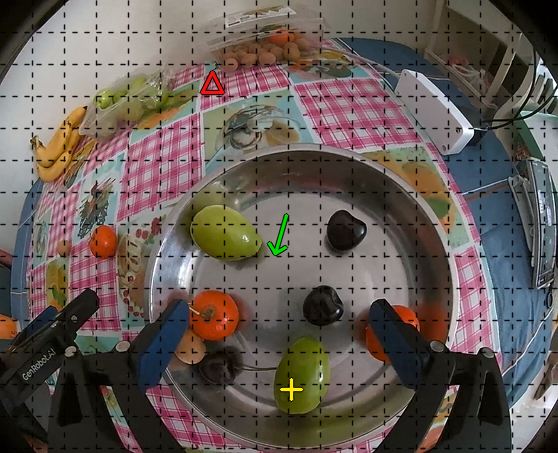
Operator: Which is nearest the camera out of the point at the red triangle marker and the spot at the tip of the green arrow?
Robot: the spot at the tip of the green arrow
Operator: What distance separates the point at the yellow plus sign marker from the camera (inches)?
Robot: 4.4 inches
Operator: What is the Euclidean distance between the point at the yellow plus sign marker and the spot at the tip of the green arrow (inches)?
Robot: 4.1 inches
